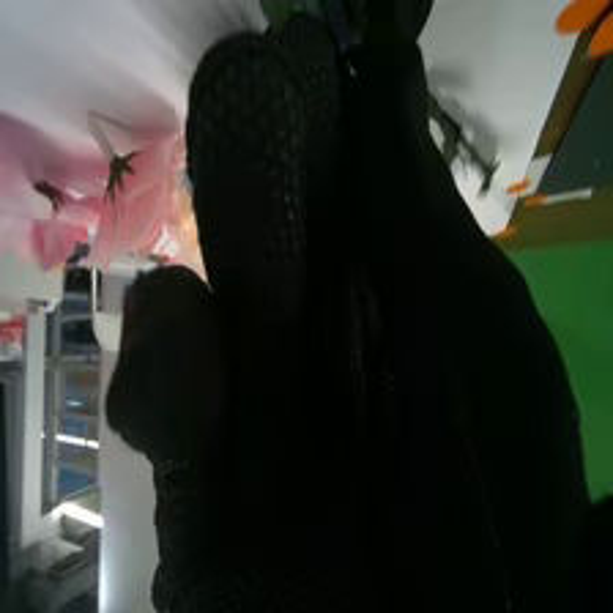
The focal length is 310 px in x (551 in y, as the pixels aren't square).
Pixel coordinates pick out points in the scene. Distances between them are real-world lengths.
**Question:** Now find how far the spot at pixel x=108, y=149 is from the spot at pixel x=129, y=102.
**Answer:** 21 millimetres

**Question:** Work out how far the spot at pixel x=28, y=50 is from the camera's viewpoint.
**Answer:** 100 millimetres

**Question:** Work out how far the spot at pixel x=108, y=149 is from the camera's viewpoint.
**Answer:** 129 millimetres

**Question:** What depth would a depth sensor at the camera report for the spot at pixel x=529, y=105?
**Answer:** 123 millimetres

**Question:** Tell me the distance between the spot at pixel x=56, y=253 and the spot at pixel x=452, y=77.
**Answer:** 190 millimetres

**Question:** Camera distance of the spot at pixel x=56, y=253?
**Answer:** 157 millimetres

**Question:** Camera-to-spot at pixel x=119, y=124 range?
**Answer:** 128 millimetres

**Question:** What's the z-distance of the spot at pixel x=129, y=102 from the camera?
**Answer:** 118 millimetres

